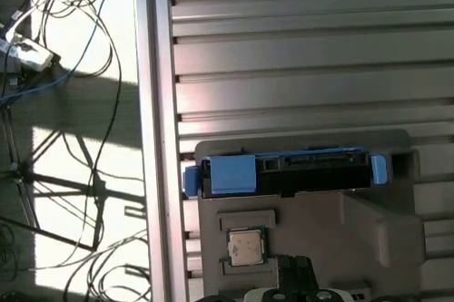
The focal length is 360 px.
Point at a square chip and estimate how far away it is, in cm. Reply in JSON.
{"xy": [246, 248], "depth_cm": 34.5}
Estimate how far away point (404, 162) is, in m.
0.340
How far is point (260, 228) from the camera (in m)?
0.348
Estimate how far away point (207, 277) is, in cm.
35.3
